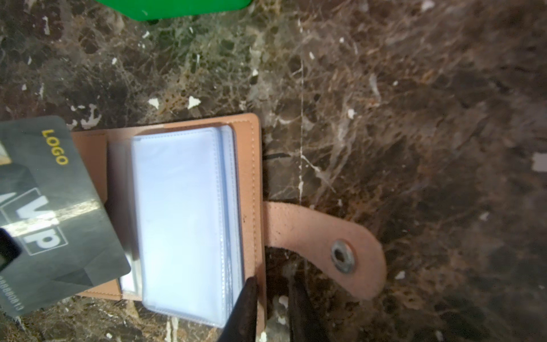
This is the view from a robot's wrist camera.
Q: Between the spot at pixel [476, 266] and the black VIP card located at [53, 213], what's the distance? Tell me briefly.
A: Around 7.4 inches.
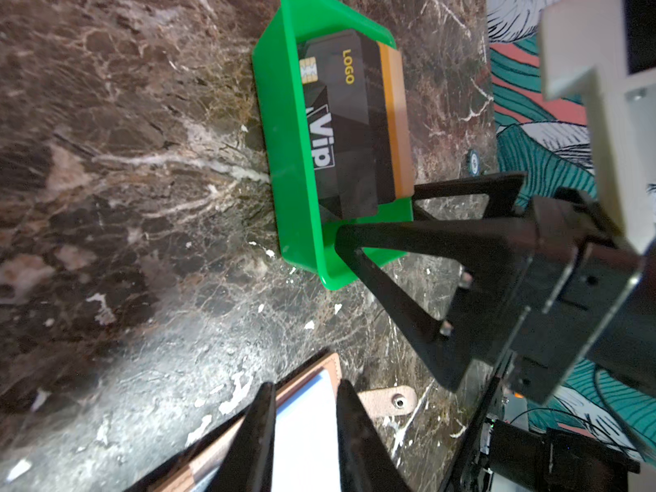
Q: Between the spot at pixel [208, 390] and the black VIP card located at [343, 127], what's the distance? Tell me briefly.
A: Around 5.5 inches.
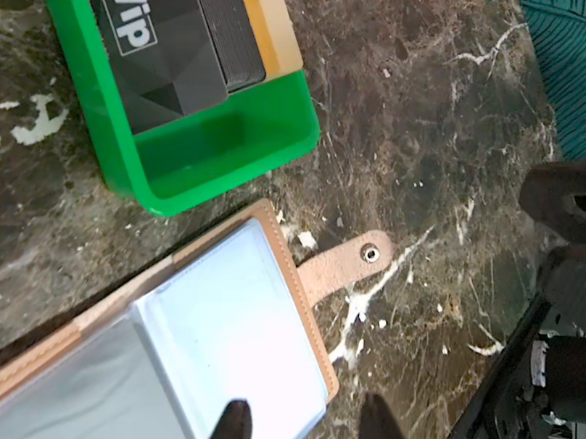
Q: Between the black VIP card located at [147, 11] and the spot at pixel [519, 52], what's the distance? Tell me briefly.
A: Around 18.4 inches.
